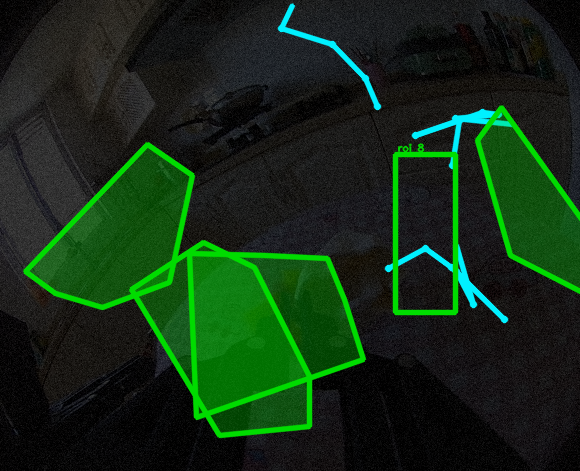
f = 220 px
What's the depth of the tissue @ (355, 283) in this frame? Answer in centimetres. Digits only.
13.4
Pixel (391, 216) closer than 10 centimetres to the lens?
No
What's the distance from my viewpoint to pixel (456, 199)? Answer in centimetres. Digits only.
20.9
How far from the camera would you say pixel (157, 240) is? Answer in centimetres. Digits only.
114.0
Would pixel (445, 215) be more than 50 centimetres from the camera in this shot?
No
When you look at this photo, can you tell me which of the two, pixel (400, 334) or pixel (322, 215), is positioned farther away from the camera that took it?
pixel (322, 215)
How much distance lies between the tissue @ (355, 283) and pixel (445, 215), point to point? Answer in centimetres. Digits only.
15.6
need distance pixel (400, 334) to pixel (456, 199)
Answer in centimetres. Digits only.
17.6
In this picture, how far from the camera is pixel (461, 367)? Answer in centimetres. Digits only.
10.0
